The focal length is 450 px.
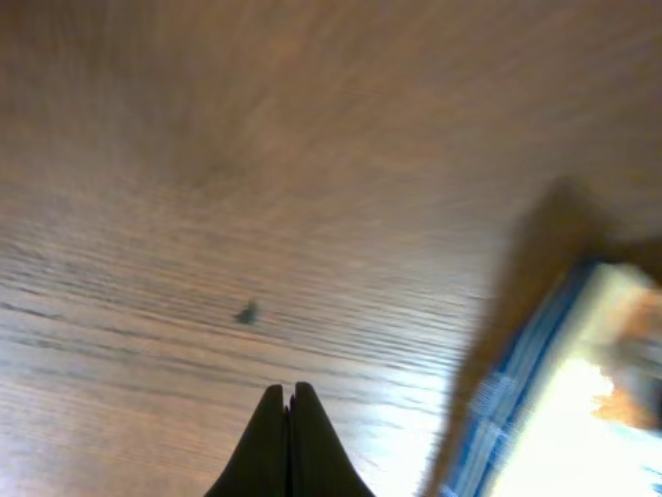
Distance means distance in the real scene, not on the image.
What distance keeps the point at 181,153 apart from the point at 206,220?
0.02 m

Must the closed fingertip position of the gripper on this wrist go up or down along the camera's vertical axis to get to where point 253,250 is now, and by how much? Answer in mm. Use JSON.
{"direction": "up", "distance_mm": 33}

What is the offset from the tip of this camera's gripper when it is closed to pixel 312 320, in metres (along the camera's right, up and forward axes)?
(0.003, 0.012, 0.042)

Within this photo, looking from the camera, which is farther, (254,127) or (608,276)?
(608,276)

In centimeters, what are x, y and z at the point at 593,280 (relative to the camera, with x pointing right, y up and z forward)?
(7.6, -0.9, 13.7)

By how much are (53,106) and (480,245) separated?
12.1 cm

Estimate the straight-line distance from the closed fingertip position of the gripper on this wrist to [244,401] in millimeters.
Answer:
57

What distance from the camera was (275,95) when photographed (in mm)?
112

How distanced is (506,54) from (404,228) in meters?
0.05

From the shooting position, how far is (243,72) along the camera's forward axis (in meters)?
0.11

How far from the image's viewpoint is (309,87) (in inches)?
4.42

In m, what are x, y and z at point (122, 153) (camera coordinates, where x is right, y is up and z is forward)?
(-0.056, 0.025, 0.115)

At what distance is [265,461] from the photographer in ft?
0.21

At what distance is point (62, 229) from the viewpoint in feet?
0.40

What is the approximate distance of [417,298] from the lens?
136mm

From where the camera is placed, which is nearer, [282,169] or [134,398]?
[282,169]

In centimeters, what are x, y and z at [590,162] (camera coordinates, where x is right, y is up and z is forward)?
(6.9, 2.3, 12.5)

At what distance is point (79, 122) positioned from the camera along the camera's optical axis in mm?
111

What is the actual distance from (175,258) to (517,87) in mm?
102

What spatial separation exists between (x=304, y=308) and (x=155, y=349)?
0.05 metres

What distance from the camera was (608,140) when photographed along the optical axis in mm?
123

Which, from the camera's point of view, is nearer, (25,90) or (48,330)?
(25,90)

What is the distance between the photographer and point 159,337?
0.444 ft

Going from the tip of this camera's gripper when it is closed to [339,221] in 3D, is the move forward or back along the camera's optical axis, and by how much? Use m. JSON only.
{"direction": "forward", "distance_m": 0.031}

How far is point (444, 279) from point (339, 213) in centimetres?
3.7
